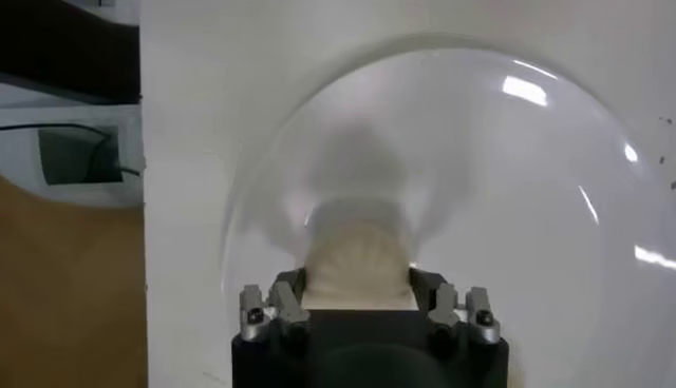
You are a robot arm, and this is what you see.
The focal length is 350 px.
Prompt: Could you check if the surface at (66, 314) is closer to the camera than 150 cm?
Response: Yes

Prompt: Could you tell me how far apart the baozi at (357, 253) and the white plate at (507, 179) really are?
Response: 12.3 cm

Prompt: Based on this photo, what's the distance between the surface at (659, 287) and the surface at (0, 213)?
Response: 139.4 cm

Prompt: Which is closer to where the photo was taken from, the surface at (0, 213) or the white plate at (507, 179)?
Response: The white plate at (507, 179)

